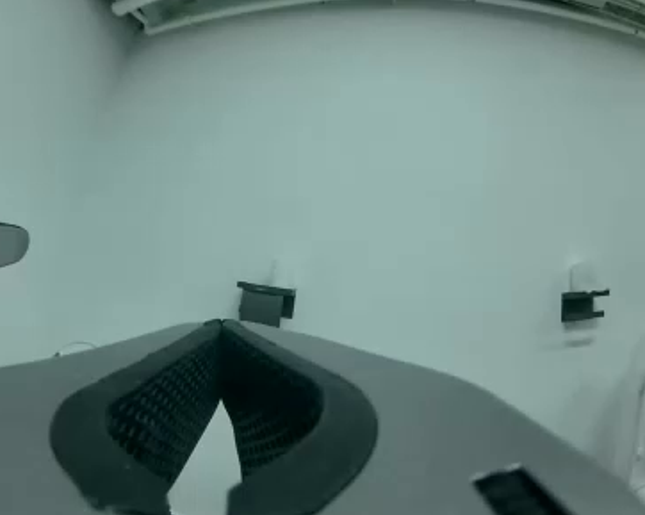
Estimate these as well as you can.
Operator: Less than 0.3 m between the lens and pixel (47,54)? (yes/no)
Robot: No
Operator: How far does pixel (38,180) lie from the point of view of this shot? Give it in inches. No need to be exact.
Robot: 29 in
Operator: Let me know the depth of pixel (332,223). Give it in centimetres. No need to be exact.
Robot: 95 cm
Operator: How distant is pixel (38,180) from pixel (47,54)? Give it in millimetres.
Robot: 648 mm
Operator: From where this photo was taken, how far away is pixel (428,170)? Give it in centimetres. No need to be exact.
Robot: 98 cm
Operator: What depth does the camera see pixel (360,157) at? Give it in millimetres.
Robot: 985 mm
